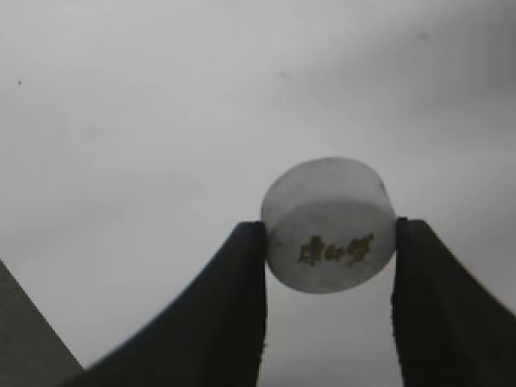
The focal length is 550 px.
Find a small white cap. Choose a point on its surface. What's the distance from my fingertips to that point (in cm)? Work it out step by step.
Where the fingertips would meet: pixel (332, 263), depth ≈ 12.1 cm
Small white cap: pixel (330, 224), depth ≈ 10.7 cm
Forward = object depth - fingertip depth = 10.7 - 12.1 = -1.4 cm
Right of the fingertips ≈ 0.0 cm
Down from the fingertips ≈ -1.0 cm
Total distance = √(forward² + right² + down²) = √((-1.4)² + 0.0² + (-1.0)²) = 1.7 cm
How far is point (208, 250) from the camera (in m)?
0.23
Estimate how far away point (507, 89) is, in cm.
18.9
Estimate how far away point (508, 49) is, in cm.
18.4
